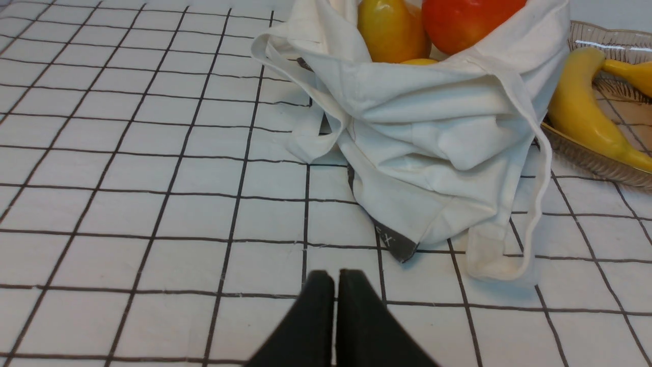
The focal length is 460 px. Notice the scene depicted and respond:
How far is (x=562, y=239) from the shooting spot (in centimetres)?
31.3

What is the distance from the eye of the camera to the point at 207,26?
0.493 metres

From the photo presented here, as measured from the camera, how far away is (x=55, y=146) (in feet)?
1.099

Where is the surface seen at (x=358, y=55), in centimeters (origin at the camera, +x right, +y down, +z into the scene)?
(2.0, -8.7, 29.9)

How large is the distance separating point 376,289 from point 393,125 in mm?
112

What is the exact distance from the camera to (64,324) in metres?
0.238

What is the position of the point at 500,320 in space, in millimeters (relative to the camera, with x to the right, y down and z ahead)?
(99, 75, 264)

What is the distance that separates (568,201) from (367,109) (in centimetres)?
16.9

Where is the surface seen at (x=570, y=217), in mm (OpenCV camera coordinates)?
(173, 20, 330)

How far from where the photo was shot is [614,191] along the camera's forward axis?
0.355 meters

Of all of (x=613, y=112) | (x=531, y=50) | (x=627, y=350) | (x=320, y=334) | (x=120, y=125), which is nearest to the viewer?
(x=320, y=334)

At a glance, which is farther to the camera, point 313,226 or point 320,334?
point 313,226

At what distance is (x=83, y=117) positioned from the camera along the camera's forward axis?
36.2 centimetres

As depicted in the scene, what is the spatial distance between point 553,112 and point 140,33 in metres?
0.400

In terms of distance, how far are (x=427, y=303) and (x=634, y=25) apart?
526 mm

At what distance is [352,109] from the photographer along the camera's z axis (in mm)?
303

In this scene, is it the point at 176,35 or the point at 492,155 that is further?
the point at 176,35

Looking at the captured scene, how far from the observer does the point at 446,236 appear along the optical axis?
303 mm

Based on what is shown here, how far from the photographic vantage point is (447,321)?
261mm

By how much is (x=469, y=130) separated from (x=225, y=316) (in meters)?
0.192

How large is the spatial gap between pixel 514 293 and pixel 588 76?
0.244m

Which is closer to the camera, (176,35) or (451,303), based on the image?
(451,303)

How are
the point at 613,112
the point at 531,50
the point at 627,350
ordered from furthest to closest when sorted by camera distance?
1. the point at 613,112
2. the point at 531,50
3. the point at 627,350
